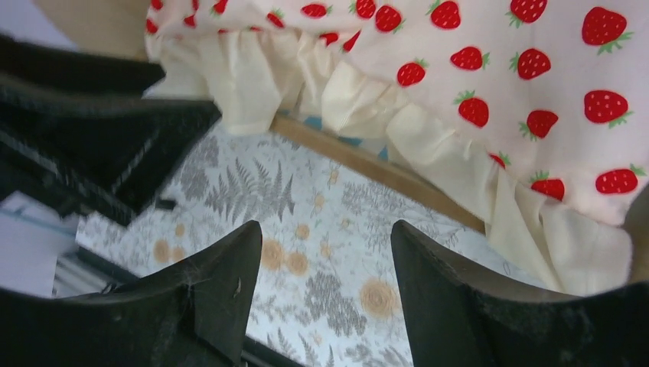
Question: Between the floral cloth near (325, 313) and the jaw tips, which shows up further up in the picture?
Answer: The jaw tips.

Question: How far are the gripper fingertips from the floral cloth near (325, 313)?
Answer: 265 millimeters.

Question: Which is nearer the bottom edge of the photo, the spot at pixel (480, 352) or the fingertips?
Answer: The spot at pixel (480, 352).

